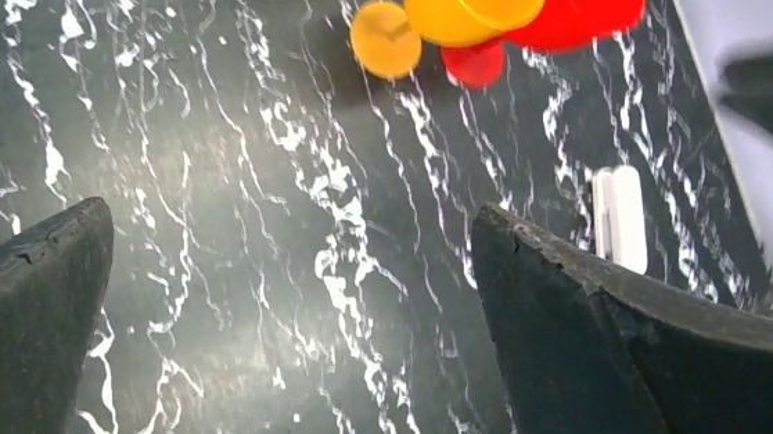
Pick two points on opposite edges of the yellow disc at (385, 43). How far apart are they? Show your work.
True span ≈ 7.7 cm
Edge pixels: (362, 5), (405, 75)
Apparent span = √((405 − 362)² + (75 − 5)²) = 82 px
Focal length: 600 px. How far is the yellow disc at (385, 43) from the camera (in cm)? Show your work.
Distance = focal length × true span ÷ apparent span = 600 × 7.7 ÷ 82 = 56.3 cm
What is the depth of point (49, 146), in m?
0.452
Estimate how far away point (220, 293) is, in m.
0.478
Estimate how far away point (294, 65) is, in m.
0.532
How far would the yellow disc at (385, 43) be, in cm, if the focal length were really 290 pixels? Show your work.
Distance = focal length × true span ÷ apparent span = 290 × 7.7 ÷ 82 = 27.2 cm
